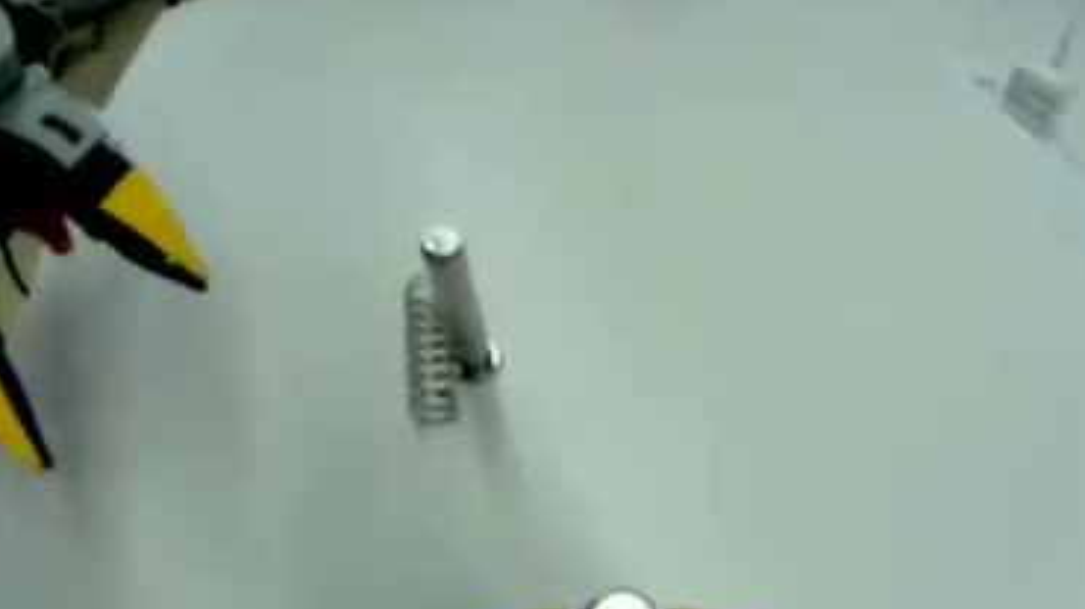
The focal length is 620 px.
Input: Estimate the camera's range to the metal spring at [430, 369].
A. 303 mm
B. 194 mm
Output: B. 194 mm
